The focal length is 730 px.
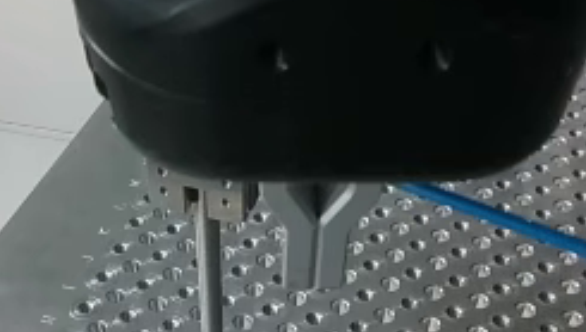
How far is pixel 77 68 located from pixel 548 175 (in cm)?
119.9

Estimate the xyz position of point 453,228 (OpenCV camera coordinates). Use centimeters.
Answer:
(8.1, 3.2, 37.3)

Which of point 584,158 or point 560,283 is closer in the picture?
point 560,283

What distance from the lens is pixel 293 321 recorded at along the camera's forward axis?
31.7cm

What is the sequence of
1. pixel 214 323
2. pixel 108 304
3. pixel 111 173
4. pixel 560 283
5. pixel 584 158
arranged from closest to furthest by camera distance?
pixel 214 323, pixel 108 304, pixel 560 283, pixel 111 173, pixel 584 158

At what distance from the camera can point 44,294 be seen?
1.060 ft

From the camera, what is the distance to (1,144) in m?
1.55

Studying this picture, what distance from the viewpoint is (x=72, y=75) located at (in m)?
1.46

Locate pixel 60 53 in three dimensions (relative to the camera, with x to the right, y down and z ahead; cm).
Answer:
(-45.4, -21.9, 142.9)

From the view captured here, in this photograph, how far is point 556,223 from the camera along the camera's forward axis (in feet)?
1.24

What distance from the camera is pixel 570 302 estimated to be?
0.34 meters

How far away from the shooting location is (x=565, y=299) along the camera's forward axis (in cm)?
33.5

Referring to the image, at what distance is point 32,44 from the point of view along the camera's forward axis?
1.42 m

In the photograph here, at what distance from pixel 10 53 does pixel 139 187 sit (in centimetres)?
118.3

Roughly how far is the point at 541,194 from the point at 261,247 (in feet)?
0.51

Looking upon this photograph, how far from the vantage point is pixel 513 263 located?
1.159ft

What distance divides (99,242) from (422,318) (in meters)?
0.16

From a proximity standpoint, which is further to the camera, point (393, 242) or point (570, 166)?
point (570, 166)

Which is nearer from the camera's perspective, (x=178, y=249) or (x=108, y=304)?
(x=108, y=304)

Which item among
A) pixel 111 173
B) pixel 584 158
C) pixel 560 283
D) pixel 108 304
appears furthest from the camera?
pixel 584 158

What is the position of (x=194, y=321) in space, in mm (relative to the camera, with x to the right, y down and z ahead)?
(-43, 68, 315)

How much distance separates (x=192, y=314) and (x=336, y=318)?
0.06 m

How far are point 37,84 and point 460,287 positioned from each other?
1.32 metres
